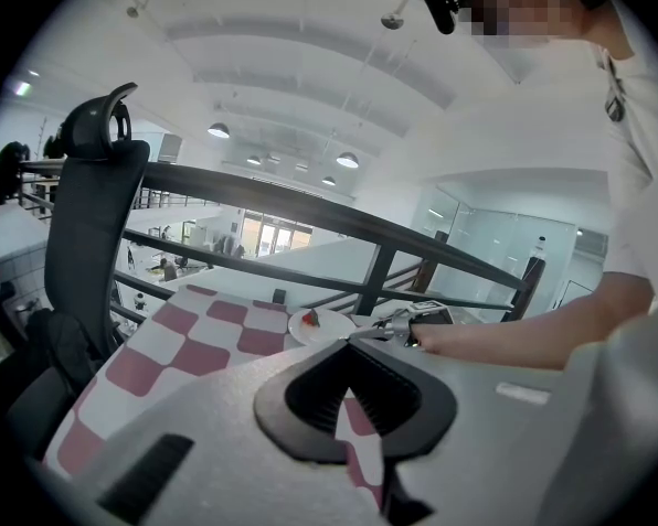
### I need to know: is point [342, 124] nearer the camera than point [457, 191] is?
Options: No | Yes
No

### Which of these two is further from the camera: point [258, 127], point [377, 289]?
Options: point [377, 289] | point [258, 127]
point [258, 127]

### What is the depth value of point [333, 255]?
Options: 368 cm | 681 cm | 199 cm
199 cm

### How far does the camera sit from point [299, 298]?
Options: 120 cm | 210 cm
210 cm

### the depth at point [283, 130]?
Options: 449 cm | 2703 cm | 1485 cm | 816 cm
449 cm

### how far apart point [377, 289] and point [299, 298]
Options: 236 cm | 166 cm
166 cm

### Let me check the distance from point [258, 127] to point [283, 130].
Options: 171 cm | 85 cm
85 cm

